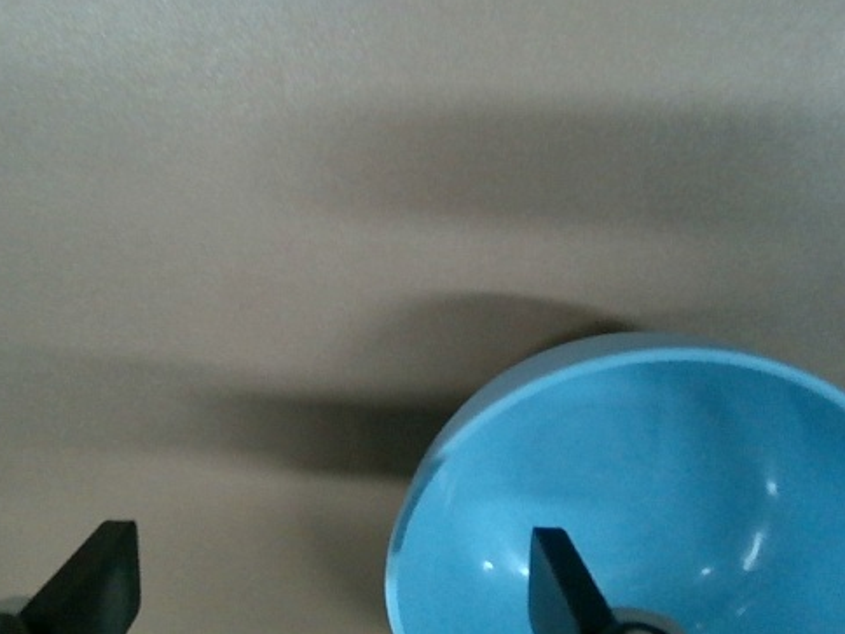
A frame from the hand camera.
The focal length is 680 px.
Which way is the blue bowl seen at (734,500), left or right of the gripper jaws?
Relative to my fingers, the blue bowl seen at (734,500) is on my right.
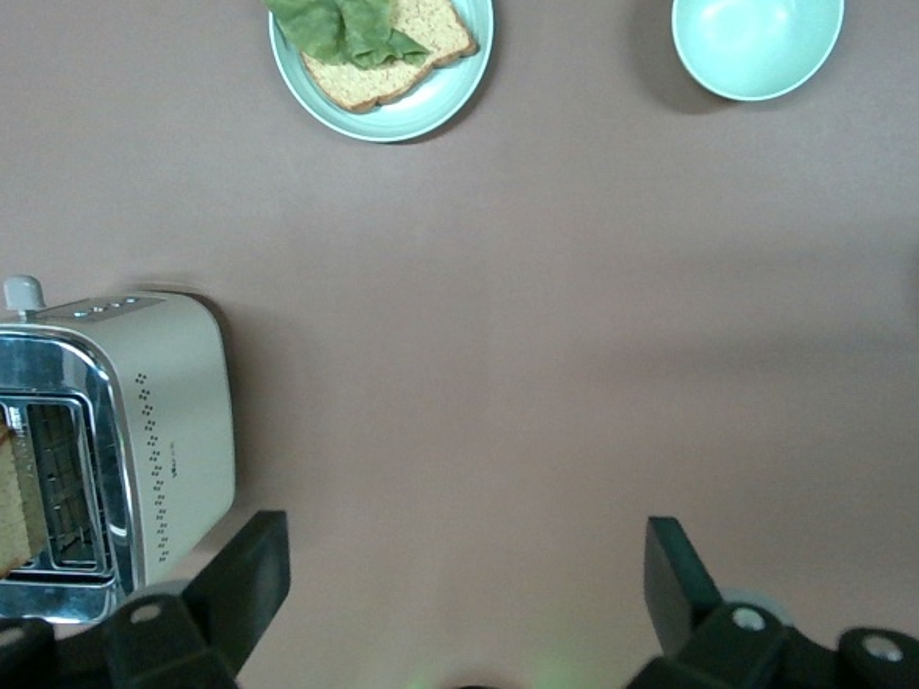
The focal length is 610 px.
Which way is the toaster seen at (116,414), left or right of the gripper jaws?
Relative to my fingers, the toaster seen at (116,414) is on my left.
